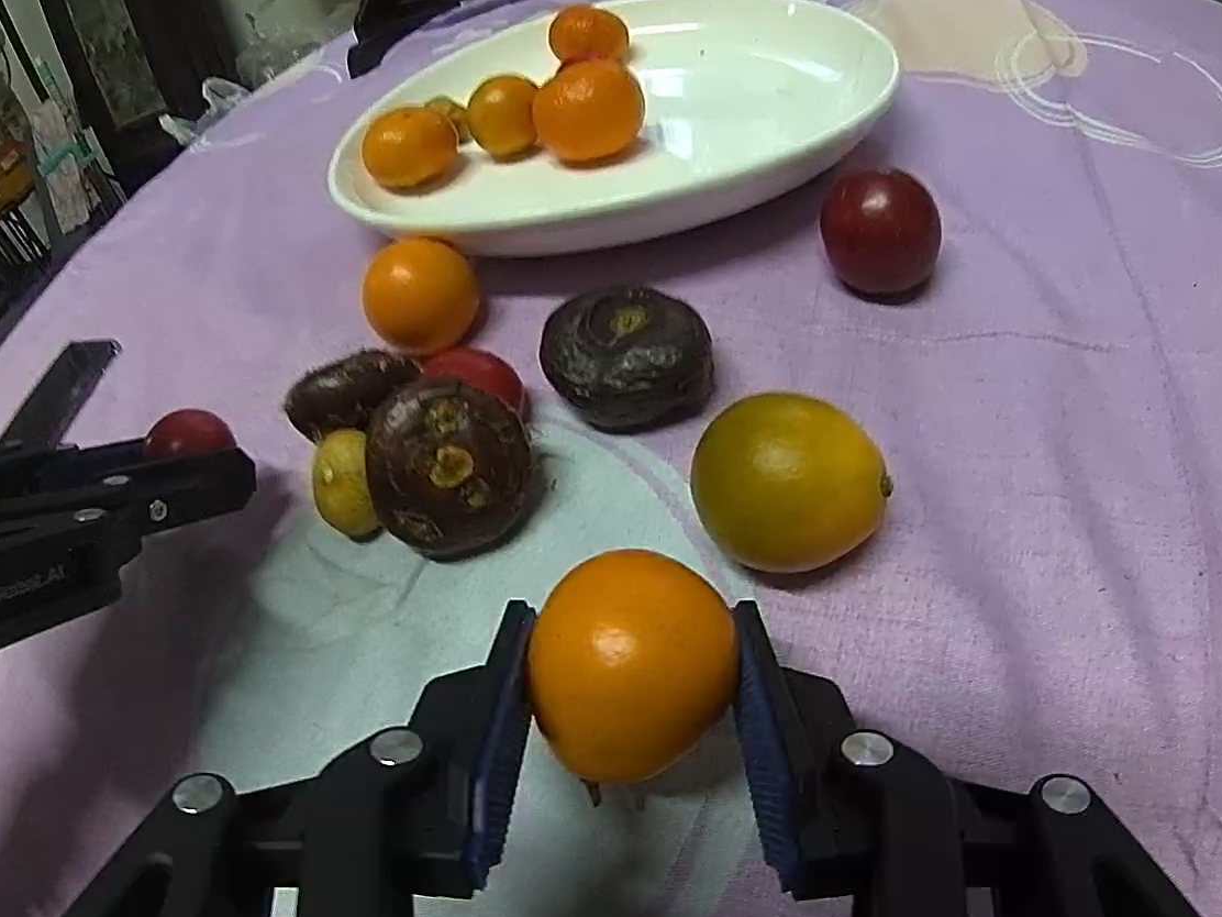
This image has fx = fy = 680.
To bring the dark brown fruit @ 450,456 into the middle of the view after focusing on the red tomato @ 187,431, should I tell the operator to pan left or right?
a. left
b. right
Answer:
b. right
Quick one: tapping the dark brown fruit @ 450,456 to move it nearer the red tomato @ 187,431. left or right side, as seen in the image?
a. right
b. left
Answer:
a. right
Trimming the image from the top edge downward, which of the orange @ 632,654 or the red tomato @ 187,431 stays visible longer?
a. the orange
b. the red tomato
Answer:
a. the orange
Moving straight from the camera at a steady speed, which of the red tomato @ 187,431 or the orange @ 632,654 would be reached later?
a. the red tomato
b. the orange
Answer:
a. the red tomato
